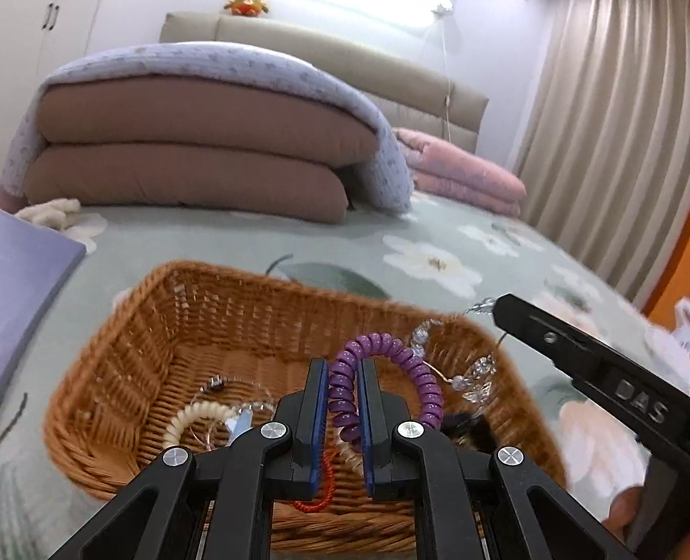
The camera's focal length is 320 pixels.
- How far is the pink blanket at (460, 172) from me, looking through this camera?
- ~1195mm
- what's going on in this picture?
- a black gripper is holding a purple coil hair tie over a wicker basket of bracelets and other small accessories on a bed with folded bedding behind it.
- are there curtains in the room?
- yes, there are long beige curtains on the right.
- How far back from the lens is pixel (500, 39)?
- ~1556mm
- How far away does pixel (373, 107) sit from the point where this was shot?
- ~542mm
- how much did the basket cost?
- can't tell from the photo.
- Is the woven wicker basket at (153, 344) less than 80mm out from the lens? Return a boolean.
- false
